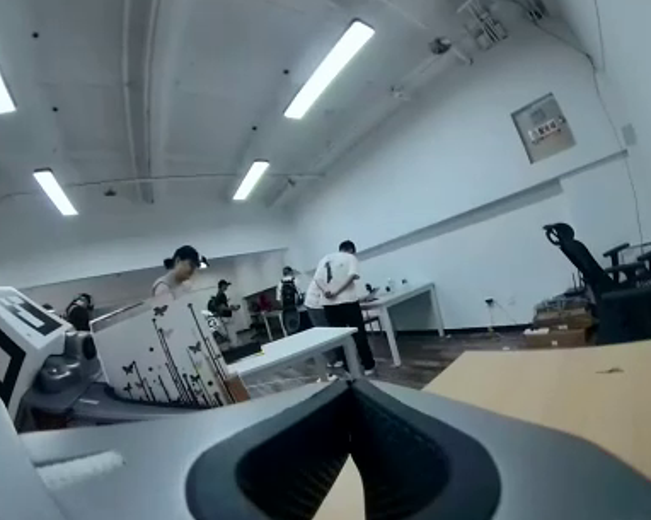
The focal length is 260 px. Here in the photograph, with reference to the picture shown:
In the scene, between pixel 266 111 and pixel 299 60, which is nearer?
pixel 299 60

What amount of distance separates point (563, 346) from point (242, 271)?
5.45 m

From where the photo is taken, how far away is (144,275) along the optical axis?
509.2 centimetres

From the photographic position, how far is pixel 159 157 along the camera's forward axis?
10.375 feet

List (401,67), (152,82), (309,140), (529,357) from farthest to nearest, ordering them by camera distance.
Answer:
(309,140) > (401,67) > (152,82) > (529,357)

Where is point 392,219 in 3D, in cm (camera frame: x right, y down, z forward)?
(91.6, -56.3, 341.4)

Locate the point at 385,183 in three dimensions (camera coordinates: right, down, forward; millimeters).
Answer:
(818, -1055, 3373)

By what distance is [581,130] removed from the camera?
1408 millimetres

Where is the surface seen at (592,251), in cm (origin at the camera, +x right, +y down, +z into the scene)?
(226.9, -6.0, 154.8)

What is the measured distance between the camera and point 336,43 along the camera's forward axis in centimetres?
158.7

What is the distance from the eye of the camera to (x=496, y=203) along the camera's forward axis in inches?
89.97

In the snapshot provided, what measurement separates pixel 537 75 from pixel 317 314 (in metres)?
3.51

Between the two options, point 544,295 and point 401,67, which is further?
point 401,67

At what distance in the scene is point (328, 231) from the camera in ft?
15.36

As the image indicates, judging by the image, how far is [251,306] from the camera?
556.1 cm

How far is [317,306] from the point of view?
311.4 cm

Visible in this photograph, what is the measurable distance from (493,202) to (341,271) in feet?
5.74

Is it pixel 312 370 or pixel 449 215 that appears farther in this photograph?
pixel 312 370

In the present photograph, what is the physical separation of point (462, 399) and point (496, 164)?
249.5cm

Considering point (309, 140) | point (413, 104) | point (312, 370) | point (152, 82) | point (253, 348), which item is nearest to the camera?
point (253, 348)

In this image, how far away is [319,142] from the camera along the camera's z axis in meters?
3.73

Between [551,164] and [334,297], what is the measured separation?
2467 mm

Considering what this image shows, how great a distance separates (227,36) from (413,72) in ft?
6.21
